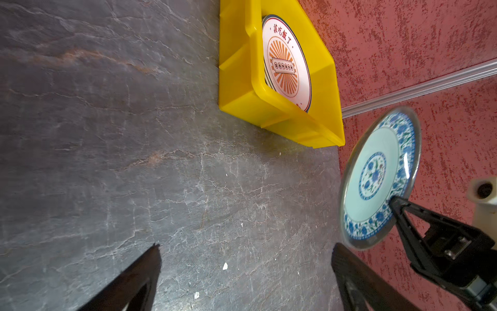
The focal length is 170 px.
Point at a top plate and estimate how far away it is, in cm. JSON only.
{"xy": [380, 173], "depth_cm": 20.8}
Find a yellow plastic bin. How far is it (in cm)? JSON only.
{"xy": [249, 99], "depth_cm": 24.4}
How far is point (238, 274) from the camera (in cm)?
26.2
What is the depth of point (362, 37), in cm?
47.4
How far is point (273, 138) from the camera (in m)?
0.39
